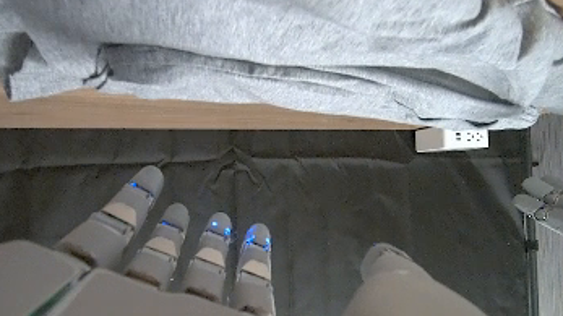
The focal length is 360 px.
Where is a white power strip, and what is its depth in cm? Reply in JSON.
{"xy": [434, 140], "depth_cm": 74.7}
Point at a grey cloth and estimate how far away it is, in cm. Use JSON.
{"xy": [177, 10], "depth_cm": 16.7}
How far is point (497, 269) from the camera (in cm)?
86.4
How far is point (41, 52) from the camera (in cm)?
19.6
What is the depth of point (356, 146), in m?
0.714
